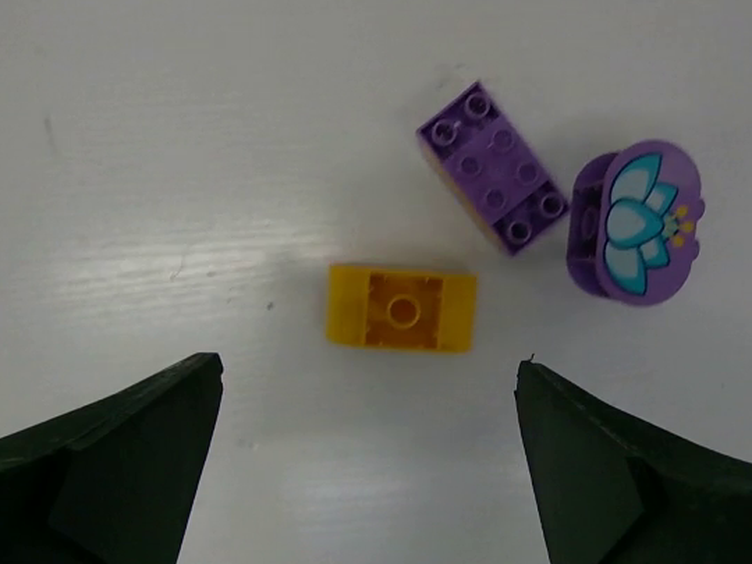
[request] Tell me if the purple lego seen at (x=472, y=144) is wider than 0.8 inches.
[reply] Yes.
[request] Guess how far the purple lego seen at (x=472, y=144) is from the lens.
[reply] It's 21.0 centimeters away.
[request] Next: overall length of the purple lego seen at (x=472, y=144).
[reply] 6.1 centimeters end to end.
